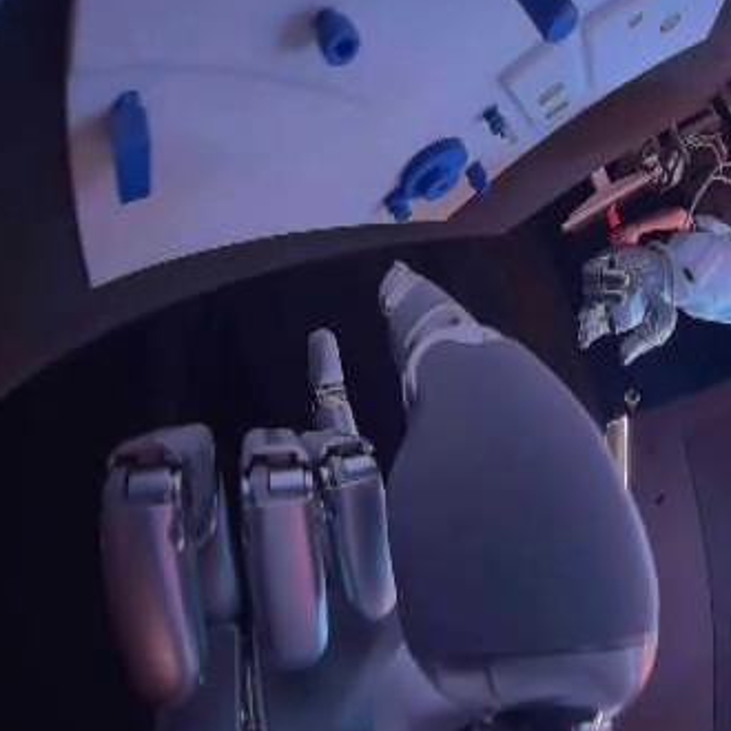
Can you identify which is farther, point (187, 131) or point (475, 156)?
point (475, 156)

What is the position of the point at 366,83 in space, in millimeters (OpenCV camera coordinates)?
(-3, -114, 129)

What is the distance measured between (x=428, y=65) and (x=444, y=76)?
0.02 metres

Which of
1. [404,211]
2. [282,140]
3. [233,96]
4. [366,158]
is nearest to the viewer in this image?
[233,96]

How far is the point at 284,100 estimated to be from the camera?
116 millimetres

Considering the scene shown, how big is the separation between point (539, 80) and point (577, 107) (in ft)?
0.35

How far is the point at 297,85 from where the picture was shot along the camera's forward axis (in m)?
0.11

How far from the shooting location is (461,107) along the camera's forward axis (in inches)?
7.07

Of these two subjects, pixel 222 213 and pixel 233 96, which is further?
pixel 222 213

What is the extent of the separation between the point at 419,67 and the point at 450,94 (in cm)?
4.2

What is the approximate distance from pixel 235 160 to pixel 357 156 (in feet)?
0.28

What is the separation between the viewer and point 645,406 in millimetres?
1917

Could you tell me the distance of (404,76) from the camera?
134 mm

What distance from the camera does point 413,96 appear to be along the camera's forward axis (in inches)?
5.98

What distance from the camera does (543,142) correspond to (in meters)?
0.28

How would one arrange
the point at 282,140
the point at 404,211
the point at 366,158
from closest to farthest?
the point at 282,140 < the point at 366,158 < the point at 404,211

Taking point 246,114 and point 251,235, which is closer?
point 246,114

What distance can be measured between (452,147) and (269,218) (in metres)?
0.15

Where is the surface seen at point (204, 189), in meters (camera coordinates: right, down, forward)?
(-0.085, -0.074, 0.138)

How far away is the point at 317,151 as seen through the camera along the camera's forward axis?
0.16m

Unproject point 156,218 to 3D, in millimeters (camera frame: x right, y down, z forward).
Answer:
(-109, -62, 131)

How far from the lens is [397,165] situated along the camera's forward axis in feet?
0.72

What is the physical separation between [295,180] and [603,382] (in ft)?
9.49
